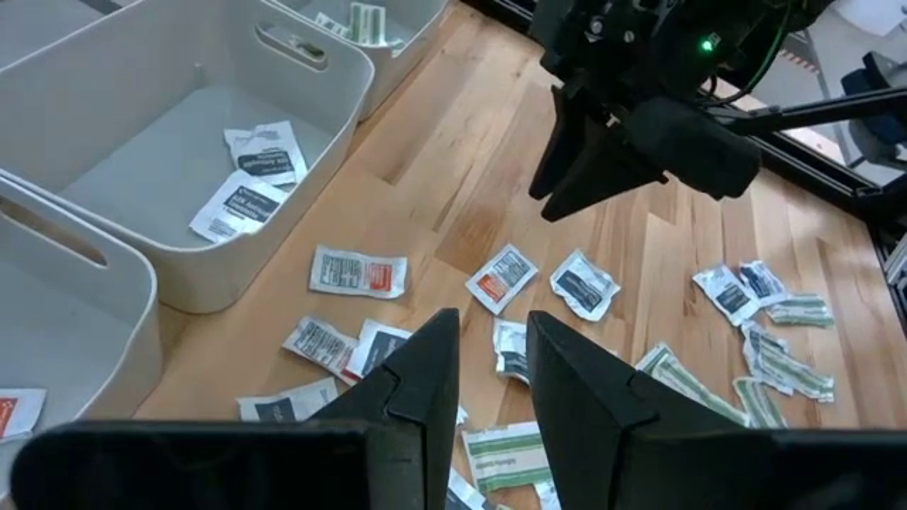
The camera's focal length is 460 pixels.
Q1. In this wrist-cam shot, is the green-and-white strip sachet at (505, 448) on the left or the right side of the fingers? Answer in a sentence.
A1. Compared with the jaws, the green-and-white strip sachet at (505, 448) is off to the right.

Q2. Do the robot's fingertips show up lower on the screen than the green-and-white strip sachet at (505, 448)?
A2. No.

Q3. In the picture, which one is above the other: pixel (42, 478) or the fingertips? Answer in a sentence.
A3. The fingertips appear above pixel (42, 478) in the picture.

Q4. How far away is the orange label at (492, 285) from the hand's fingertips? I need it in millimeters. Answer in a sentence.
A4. Distance from the claw tips to the orange label at (492, 285) is estimated at 235 mm.

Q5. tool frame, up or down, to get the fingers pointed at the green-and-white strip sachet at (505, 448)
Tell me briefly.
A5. You'd move down.

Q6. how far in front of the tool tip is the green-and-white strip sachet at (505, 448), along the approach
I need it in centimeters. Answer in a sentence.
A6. The fingertips would come level with the green-and-white strip sachet at (505, 448) after a forward move of 12.5 cm.

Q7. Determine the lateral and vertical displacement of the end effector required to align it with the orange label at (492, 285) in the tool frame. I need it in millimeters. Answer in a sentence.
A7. Move the gripper 16 mm to the right and 81 mm down.

